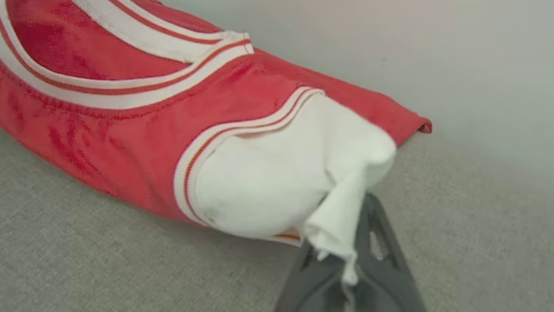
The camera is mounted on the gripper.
Input: depth from camera for the point at (x=197, y=59)
[A] 50.3 centimetres
[B] 14.2 centimetres
[C] 26.7 centimetres
Output: C
Input: Is the point at (x=213, y=297) nearer to the point the photo was taken from than the point at (x=222, y=141)?
[A] Yes
[B] No
Output: B
Input: From the camera's point of view, is the point at (x=44, y=129) more than 50 centimetres away?
[A] No
[B] Yes
Output: A
Input: From the camera, how far is the point at (x=490, y=269)?
[A] 24.4 centimetres
[B] 13.0 centimetres
[C] 6.9 centimetres
Output: A
Input: Camera-to-point at (x=138, y=85) range?
[A] 182.9 centimetres
[B] 26.2 centimetres
[C] 95.7 centimetres
[D] 50.1 centimetres
Output: B
Input: how far away is the point at (x=61, y=27) from the camera in this shot
[A] 41.4 centimetres
[B] 18.3 centimetres
[C] 27.5 centimetres
Output: C
